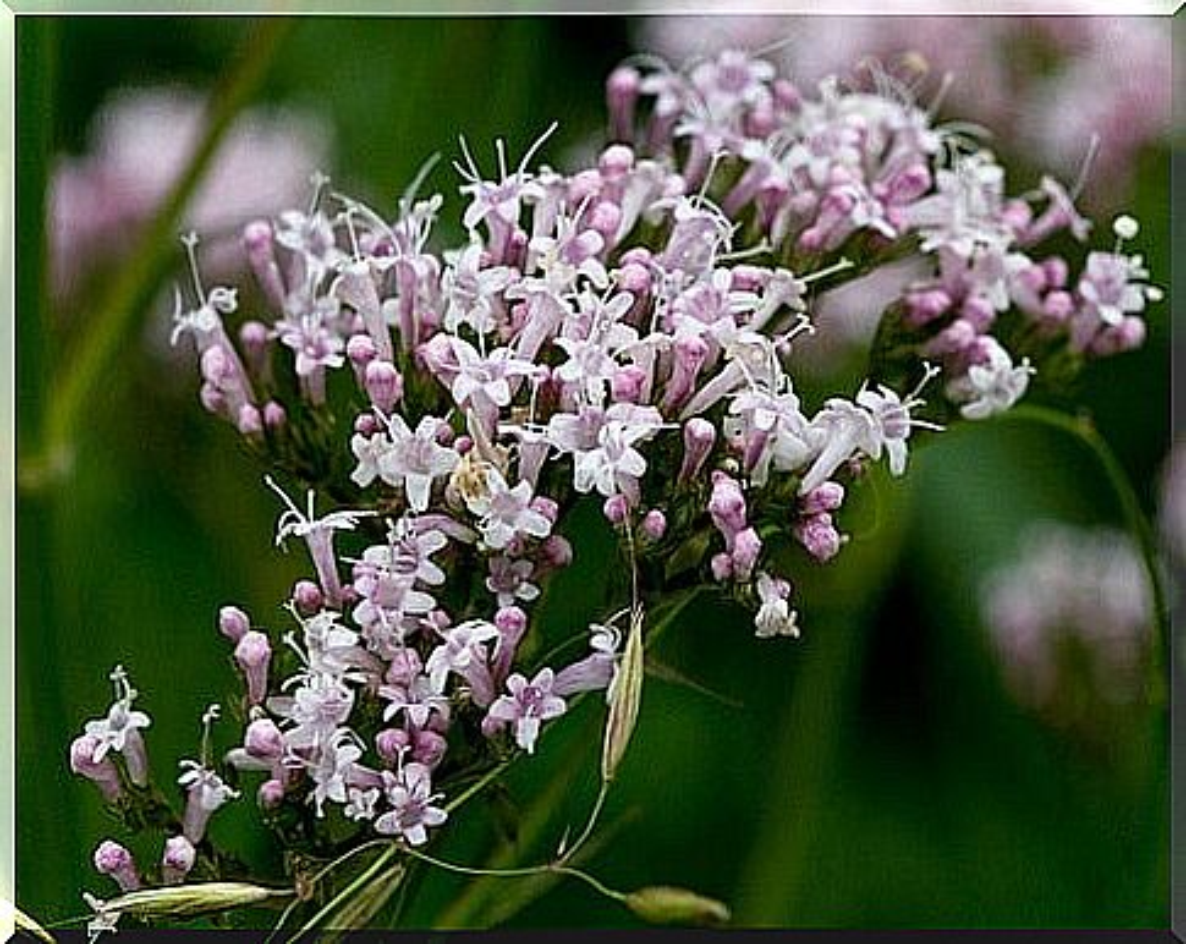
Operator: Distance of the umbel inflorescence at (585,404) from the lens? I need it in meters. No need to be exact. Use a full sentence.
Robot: The umbel inflorescence at (585,404) lies at roughly 0.19 m from the camera.
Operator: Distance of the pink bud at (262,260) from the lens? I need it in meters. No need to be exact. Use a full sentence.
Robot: The pink bud at (262,260) lies at roughly 0.21 m from the camera.
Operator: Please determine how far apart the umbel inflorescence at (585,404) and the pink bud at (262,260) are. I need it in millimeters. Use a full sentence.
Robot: The Euclidean distance from the umbel inflorescence at (585,404) to the pink bud at (262,260) measures 35 mm.
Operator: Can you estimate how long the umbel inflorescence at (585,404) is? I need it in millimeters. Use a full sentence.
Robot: The maximum extent of the umbel inflorescence at (585,404) is roughly 64 mm.
